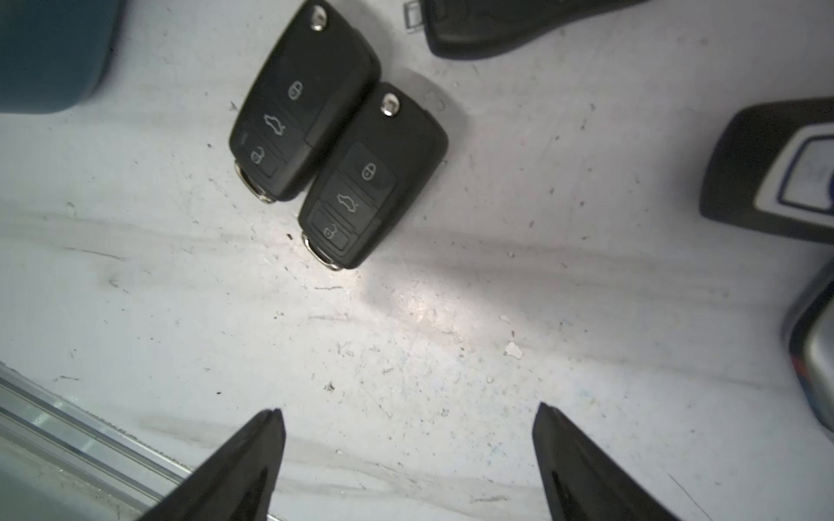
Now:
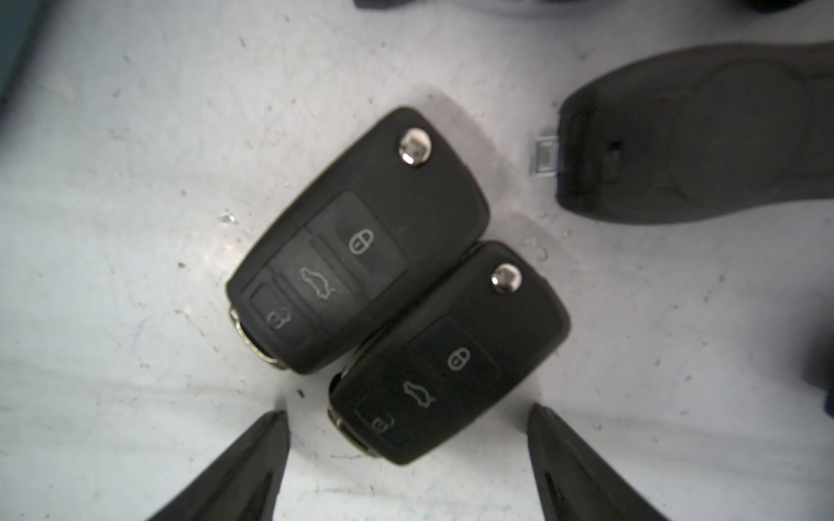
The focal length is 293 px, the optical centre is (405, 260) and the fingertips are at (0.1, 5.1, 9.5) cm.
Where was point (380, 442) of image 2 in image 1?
[330, 248]
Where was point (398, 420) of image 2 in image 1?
[338, 226]
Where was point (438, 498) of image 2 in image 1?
[395, 324]
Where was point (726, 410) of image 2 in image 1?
[625, 233]
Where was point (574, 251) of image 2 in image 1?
[464, 99]
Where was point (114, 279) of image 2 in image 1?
[174, 160]
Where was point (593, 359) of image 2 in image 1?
[496, 192]
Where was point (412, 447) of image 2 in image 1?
[350, 249]
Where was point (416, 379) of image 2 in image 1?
[344, 191]
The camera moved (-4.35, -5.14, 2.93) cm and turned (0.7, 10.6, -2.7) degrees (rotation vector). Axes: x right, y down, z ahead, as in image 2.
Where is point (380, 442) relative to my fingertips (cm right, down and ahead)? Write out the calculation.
Same point in image 1: (330, 248)
Lens distortion: small
With the camera's turn undone = (330, 248) rotated by (-0.7, -10.6, 2.7) degrees = (269, 246)
Parallax in y = 246 - 442 = -196 px
Pixels from centre = 246 - 260 = -14 px
Depth = (focal length * move down - pixels from centre * move ahead) / parallax = (293 * (-5.14) - (-14) * 2.93) / (-196) = (-1506.02 - (-41.02)) / (-196) = -1465 / (-196) = 7.5 cm
Right of the camera: about -0.6 cm
Down from the camera: about 4.3 cm
Offset = (right, down, depth) - fingertips = (-0.6, 4.3, 7.5) - (0.1, 5.1, 9.5) = (-0.7, -0.8, -2.0) cm
Would closing now pinch that exact spot? maybe
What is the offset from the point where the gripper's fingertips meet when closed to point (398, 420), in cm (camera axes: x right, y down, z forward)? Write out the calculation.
Same point in image 1: (338, 226)
Lens distortion: small
With the camera's turn undone = (338, 226) rotated by (-0.7, -10.6, 2.7) degrees = (280, 223)
Parallax in y = 223 - 420 = -197 px
Pixels from centre = 223 - 260 = -37 px
Depth = (focal length * move down - pixels from centre * move ahead) / parallax = (293 * (-5.14) - (-37) * 2.93) / (-197) = (-1506.02 - (-108.41)) / (-197) = -1397.61 / (-197) = 7.1 cm
Right of the camera: about -0.2 cm
Down from the camera: about 3.6 cm
Offset = (right, down, depth) - fingertips = (-0.2, 3.6, 7.1) - (0.1, 5.1, 9.5) = (-0.3, -1.5, -2.4) cm
Would closing now pinch that exact spot? no
